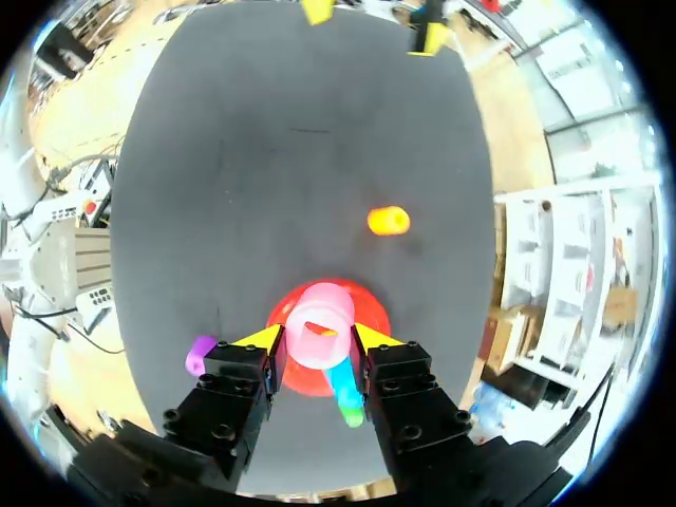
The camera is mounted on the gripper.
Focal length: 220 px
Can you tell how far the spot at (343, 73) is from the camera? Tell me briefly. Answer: It's roughly 274 mm from the lens.
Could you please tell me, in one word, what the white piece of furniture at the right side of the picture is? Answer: Shelf
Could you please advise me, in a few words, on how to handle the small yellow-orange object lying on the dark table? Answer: Grip its sides gently; it may roll.
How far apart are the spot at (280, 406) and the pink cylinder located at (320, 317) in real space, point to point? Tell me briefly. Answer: Estimated: 275 mm.
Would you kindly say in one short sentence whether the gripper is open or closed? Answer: The gripper is partly open, with its fingers on either side of a pink object.
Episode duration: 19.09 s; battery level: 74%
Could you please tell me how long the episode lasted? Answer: The episode lasted 19.09 s.
